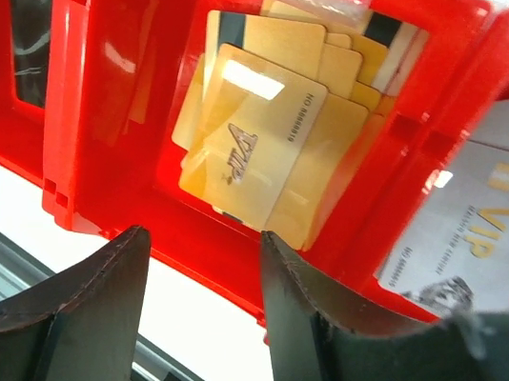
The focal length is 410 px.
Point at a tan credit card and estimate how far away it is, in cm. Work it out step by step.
Pixel: (264, 100)
Endpoints: (201, 117), (295, 160)
Size in the image = sqrt((295 - 201)^2 + (160 - 117)^2) = 103 px
Real size: about 5.3 cm
Distance = focal length * real size / size in the image = 410 * 5.3 / 103 = 21.1 cm
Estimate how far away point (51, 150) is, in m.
0.180
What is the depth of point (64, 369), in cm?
7.1
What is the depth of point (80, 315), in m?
0.080
